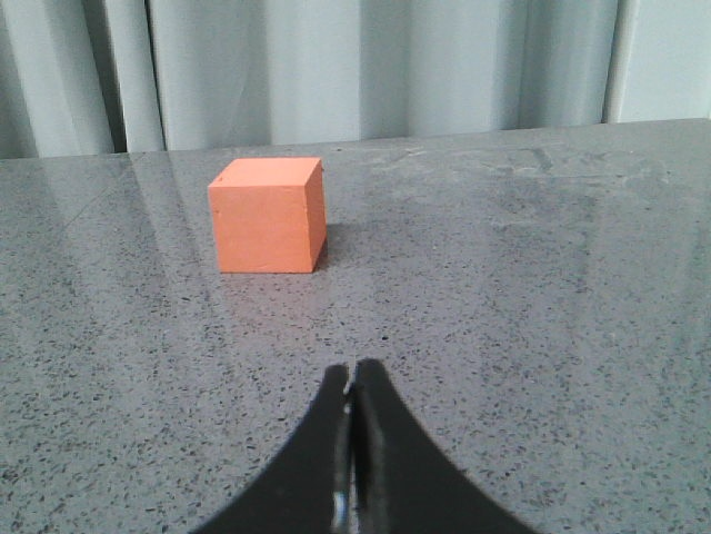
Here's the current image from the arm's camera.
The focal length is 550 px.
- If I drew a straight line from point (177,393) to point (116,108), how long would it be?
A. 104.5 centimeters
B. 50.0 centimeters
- B
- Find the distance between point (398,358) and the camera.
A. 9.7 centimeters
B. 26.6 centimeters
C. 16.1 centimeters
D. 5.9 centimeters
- B
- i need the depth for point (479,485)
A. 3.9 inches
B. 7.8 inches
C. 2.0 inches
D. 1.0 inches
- B
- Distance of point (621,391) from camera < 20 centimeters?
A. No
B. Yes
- A
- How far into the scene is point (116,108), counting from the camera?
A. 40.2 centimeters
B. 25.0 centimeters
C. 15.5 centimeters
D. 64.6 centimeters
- D
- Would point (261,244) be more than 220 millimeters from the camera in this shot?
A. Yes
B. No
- A
